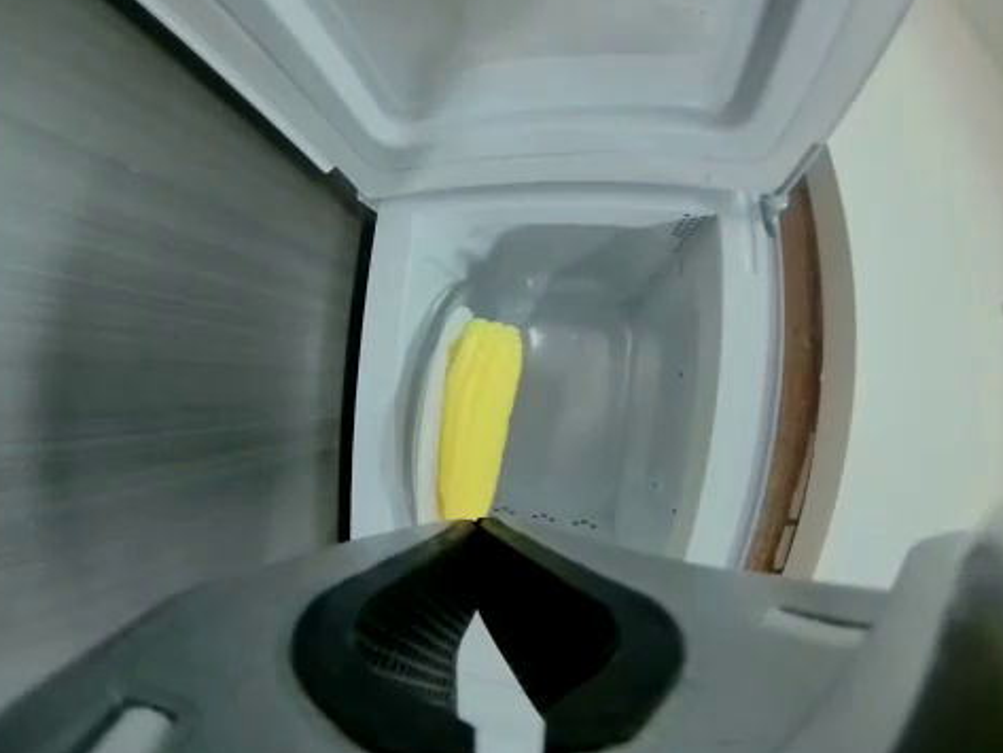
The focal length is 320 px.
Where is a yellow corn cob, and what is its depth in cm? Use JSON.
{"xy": [480, 412], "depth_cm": 21.5}
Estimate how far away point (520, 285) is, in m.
0.396
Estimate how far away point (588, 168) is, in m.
0.137
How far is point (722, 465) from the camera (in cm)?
13.9
